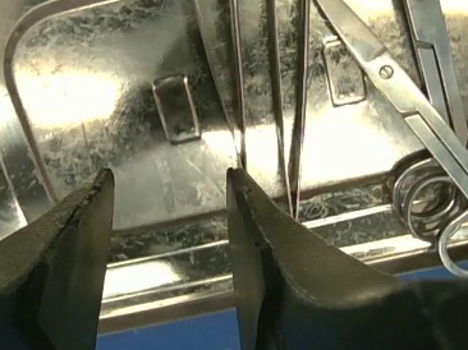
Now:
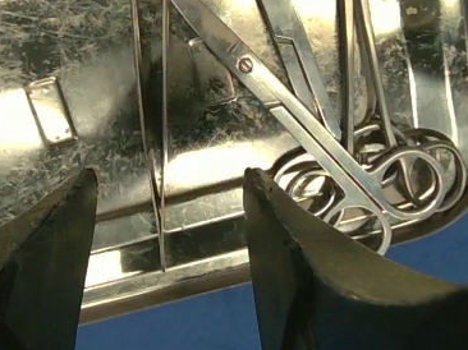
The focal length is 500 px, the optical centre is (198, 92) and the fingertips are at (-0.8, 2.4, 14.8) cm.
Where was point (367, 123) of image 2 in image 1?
out of view
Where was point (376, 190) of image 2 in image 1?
out of view
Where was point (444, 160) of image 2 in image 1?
out of view
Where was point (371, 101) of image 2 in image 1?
out of view
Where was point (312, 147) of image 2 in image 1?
[441, 153]
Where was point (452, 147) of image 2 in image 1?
out of view
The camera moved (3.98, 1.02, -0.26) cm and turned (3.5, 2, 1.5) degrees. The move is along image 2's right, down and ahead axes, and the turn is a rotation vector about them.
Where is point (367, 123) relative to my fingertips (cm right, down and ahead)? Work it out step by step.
Match in image 1: out of view, so can't triangulate
Depth ≈ 18.4 cm
Right of the camera = (x - centre x) · depth / focal length = (367 - 198) · 18.4 / 500 = 6.2 cm
Down from the camera = (y - centre y) · depth / focal length = (123 - 92) · 18.4 / 500 = 1.1 cm
Offset = (right, down, depth) - fingertips = (6.2, 1.1, 18.4) - (-0.8, 2.4, 14.8) = (7.0, -1.3, 3.6) cm
Between the fingers? no
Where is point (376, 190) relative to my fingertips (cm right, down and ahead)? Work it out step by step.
Match in image 1: out of view, so can't triangulate
Depth ≈ 18.4 cm
Right of the camera = (x - centre x) · depth / focal length = (376 - 198) · 18.4 / 500 = 6.6 cm
Down from the camera = (y - centre y) · depth / focal length = (190 - 92) · 18.4 / 500 = 3.6 cm
Offset = (right, down, depth) - fingertips = (6.6, 3.6, 18.4) - (-0.8, 2.4, 14.8) = (7.4, 1.2, 3.6) cm
Between the fingers? no
